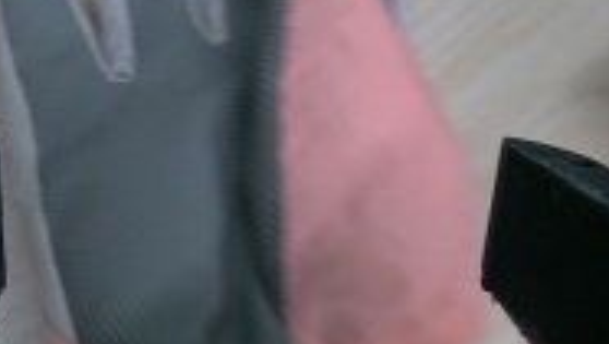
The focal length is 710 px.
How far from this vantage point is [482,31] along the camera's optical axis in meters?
0.234

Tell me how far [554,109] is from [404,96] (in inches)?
3.48

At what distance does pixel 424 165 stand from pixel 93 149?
70mm

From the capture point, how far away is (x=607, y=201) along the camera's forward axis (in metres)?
0.086

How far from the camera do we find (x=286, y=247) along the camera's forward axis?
13.9cm

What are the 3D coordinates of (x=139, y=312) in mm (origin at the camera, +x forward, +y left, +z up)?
(131, 31, -26)

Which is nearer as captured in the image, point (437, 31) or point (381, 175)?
point (381, 175)

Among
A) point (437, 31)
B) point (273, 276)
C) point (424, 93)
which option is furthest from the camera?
point (437, 31)

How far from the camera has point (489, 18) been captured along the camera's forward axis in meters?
0.237

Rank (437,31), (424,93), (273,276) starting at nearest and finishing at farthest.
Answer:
(273,276) → (424,93) → (437,31)

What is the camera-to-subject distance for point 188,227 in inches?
5.58

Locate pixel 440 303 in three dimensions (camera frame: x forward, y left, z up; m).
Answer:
(0.139, -0.024, -0.024)

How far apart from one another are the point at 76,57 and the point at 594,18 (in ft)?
0.557

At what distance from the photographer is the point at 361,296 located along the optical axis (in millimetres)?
136

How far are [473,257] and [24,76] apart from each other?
0.107 m

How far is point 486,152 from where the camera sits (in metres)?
0.213

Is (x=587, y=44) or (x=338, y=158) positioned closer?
(x=338, y=158)

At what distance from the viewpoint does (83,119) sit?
0.156 meters

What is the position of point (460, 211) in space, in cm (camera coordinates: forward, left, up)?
(15.0, -3.0, -0.8)

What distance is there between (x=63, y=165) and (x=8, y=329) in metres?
0.044

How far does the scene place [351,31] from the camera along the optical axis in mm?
155

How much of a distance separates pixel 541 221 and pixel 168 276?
7.0 centimetres

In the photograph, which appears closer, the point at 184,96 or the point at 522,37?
the point at 184,96
